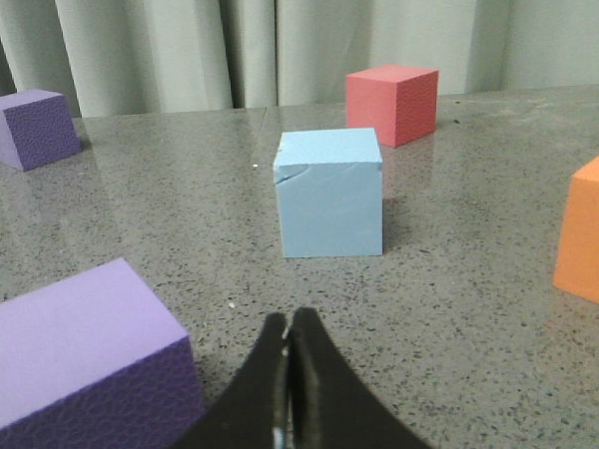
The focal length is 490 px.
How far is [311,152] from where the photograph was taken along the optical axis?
0.941 feet

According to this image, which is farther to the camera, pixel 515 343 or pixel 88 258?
pixel 88 258

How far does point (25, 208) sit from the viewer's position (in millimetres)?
387

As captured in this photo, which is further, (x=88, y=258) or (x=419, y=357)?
(x=88, y=258)

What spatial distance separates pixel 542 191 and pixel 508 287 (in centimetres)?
12.8

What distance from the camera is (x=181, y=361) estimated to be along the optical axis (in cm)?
15.2

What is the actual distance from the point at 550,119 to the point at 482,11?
0.520ft

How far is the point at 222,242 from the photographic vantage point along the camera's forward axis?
0.318 meters

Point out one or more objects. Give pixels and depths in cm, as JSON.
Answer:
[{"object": "purple cube", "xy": [75, 355], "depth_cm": 14.6}, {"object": "orange cube", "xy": [589, 225], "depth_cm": 23.2}]

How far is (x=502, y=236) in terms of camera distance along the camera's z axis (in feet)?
0.985

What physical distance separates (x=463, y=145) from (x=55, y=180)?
1.204 ft

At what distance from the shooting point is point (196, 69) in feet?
1.953

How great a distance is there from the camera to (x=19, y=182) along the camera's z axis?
0.438 metres

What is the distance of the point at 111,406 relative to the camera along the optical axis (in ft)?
0.467

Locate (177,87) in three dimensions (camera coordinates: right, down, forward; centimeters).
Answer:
(-15.3, -17.2, 61.2)

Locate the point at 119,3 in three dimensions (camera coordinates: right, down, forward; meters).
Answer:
(-0.214, -0.263, 0.580)

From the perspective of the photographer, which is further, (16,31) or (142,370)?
(16,31)

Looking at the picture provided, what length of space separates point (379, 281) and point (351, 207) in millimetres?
45
